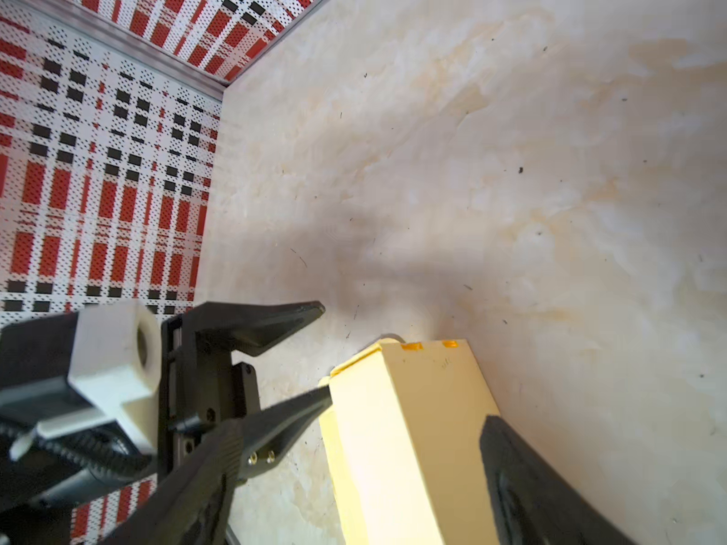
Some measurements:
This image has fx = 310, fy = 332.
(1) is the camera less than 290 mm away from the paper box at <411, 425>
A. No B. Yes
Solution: B
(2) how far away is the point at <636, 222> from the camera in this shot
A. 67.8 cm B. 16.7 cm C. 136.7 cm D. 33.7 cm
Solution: B
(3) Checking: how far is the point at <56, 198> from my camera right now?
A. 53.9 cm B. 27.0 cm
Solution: A
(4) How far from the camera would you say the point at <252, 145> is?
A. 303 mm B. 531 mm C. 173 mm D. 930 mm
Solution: B
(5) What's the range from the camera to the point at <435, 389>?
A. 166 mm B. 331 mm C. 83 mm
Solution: A
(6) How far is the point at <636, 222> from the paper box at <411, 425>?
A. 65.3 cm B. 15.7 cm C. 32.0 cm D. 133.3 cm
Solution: B
